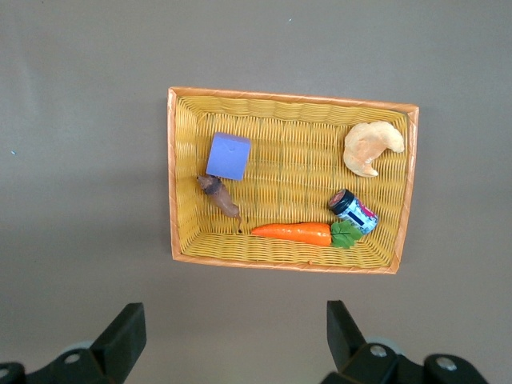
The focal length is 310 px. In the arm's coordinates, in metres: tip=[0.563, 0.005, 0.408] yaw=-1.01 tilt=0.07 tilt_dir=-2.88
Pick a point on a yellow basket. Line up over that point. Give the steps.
Yellow basket: pixel (172, 175)
Where the gripper would land: (254, 184)
Error right in the picture ≈ -0.128 m
Error up in the picture ≈ 0.026 m
Picture right, in the arm's axes = (cos(yaw), sin(yaw)) = (cos(-1.01), sin(-1.01)) = (0.532, -0.847)
Picture up, in the arm's axes = (-sin(yaw), cos(yaw)) = (0.847, 0.532)
Move = error right × picture right + error up × picture up = -0.128 × (0.532, -0.847) + 0.026 × (0.847, 0.532) = (-0.046, 0.122) m
Goal = tip + move = (0.563, 0.005) + (-0.046, 0.122) = (0.517, 0.127) m
Length of the move = √((-0.046)² + 0.122²) = 0.130 m
Lined up before moving (within 0.02 m)? 0.130 ≥ 0.02, so no
